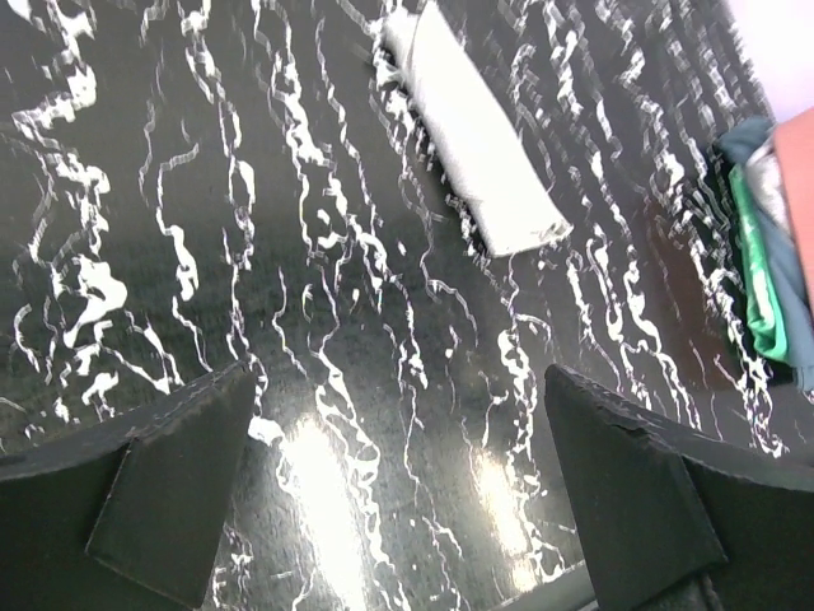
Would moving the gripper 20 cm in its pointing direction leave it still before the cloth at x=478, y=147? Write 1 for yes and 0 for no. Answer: 1
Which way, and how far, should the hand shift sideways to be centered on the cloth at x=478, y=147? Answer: 62 mm right
